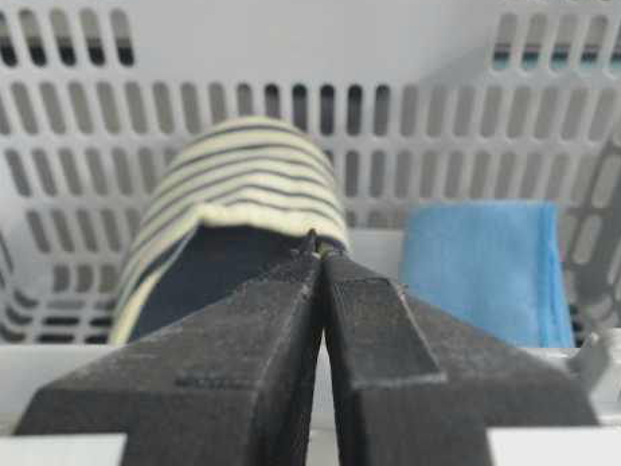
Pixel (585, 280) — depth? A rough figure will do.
about 0.54m
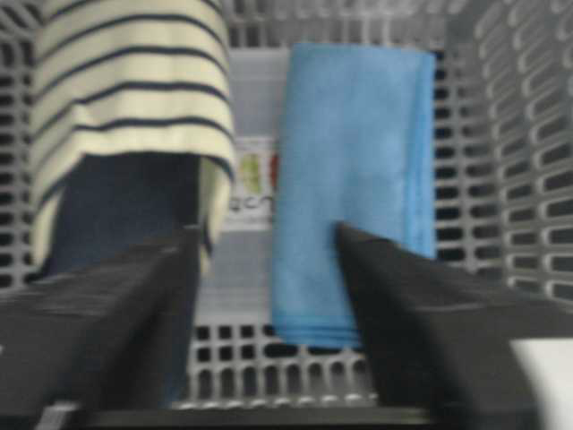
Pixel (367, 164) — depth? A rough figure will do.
about 0.28m
